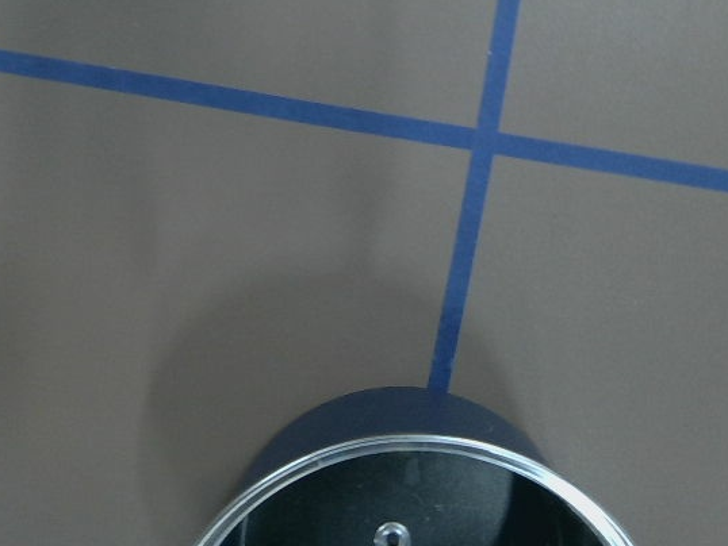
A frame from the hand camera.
The image puts the surface at (379, 306) at a depth of 0.29 m.
The surface at (429, 358) has a depth from the camera of 0.29 m.
The z-distance from the camera to the surface at (115, 416) is 0.29 m.
The distance from the surface at (248, 333) to the surface at (429, 358) is 0.08 m.
The surface at (150, 69) lies at roughly 0.28 m from the camera.
From the lens, the surface at (255, 357) is about 0.29 m away.
